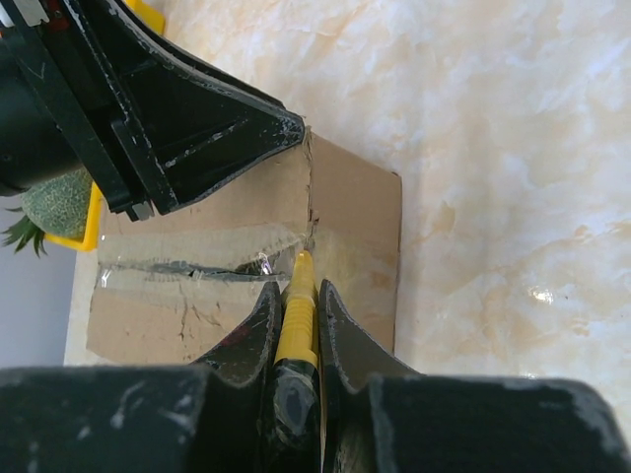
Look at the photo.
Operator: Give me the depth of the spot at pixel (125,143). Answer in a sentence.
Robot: The estimated depth of the spot at pixel (125,143) from the camera is 153 mm.
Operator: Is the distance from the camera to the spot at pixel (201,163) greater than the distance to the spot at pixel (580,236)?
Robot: no
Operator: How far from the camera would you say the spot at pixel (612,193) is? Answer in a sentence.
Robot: The camera is separated from the spot at pixel (612,193) by 203 mm.
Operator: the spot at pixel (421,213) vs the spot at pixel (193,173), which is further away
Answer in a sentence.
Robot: Comparing the spot at pixel (193,173) and the spot at pixel (421,213), the more distant object is the spot at pixel (421,213).
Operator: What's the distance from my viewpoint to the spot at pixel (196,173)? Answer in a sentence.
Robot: By my estimate, the spot at pixel (196,173) is 183 mm from the camera.
